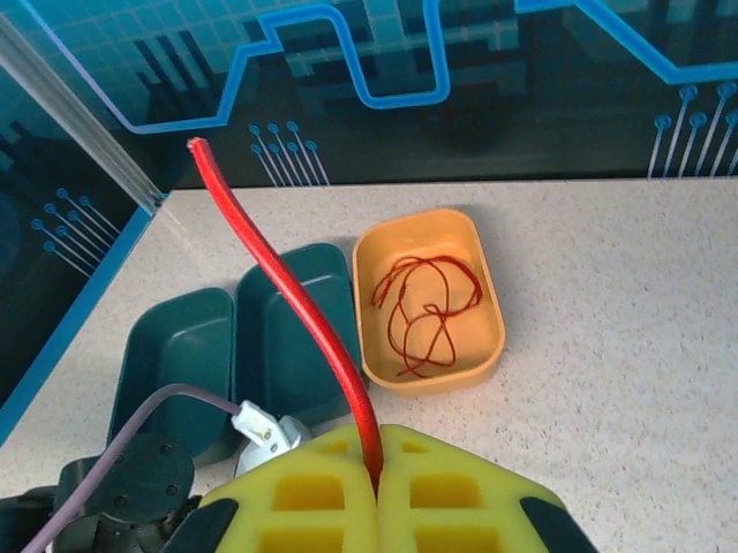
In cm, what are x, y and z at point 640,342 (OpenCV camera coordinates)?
(30.0, 6.8, 49.7)

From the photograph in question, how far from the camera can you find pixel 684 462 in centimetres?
42.2

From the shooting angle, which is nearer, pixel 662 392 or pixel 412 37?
pixel 662 392

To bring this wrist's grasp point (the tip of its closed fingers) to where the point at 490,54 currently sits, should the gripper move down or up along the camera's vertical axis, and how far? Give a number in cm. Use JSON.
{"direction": "up", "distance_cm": 31.1}

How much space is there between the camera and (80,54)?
712mm

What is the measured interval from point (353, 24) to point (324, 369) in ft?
1.437

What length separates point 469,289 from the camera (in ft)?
1.948

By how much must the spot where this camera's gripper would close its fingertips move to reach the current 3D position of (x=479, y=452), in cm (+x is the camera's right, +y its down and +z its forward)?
(11.4, 14.8, 38.7)

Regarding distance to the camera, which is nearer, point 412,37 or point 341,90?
point 412,37

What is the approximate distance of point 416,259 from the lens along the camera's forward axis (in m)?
0.645

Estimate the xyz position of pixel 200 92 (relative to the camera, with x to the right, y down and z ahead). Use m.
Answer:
(-0.271, -0.300, 0.713)

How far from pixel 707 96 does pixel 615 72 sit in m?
0.109

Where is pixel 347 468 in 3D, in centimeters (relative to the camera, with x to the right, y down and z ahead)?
(-0.4, 3.0, 7.2)

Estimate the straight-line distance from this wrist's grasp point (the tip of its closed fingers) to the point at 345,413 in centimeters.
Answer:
45.4

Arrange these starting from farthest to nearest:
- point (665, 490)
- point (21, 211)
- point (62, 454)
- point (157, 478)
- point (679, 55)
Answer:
point (21, 211), point (62, 454), point (679, 55), point (665, 490), point (157, 478)

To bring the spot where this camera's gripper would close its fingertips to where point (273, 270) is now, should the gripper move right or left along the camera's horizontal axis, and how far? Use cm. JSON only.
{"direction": "left", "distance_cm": 1.8}

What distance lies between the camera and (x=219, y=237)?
0.811 m

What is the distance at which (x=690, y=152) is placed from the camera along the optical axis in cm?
58.1

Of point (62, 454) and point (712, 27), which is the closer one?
point (712, 27)

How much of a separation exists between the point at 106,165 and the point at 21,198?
16.8cm

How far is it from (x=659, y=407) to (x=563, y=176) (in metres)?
0.353

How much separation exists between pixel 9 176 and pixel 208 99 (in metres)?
0.349

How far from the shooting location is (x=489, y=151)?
66.3cm

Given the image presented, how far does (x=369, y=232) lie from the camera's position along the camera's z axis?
24.38 inches

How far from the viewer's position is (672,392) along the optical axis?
45.9 centimetres

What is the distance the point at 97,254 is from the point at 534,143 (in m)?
0.817

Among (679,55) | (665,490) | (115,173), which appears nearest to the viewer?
(665,490)
